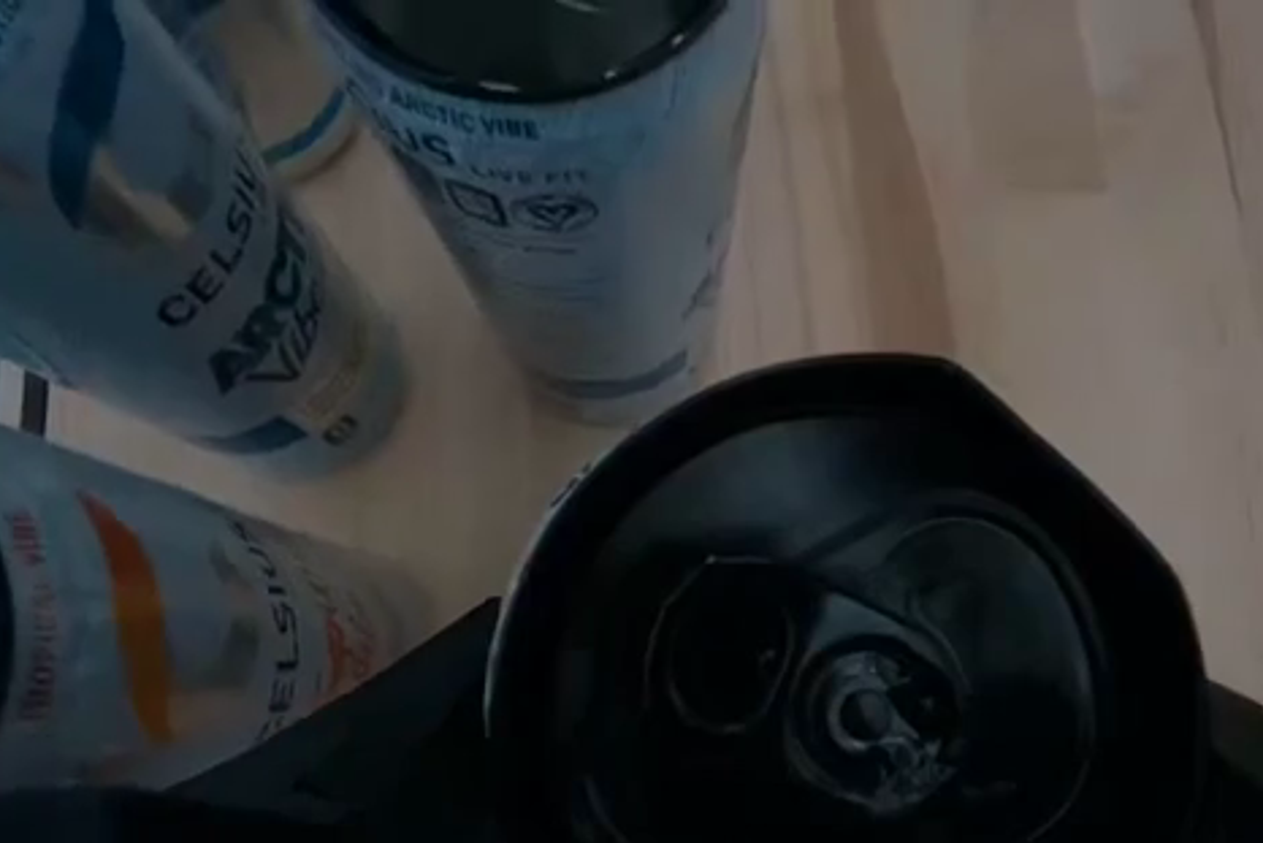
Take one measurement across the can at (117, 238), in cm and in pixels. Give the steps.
Real size ≈ 5.3 cm
Edge pixels: (56, 377), (194, 68)
Apparent size = √((194 − 56)² + (377 − 68)²) = 338 px
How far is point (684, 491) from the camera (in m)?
0.07
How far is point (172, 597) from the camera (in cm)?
10.1
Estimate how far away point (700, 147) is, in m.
0.11
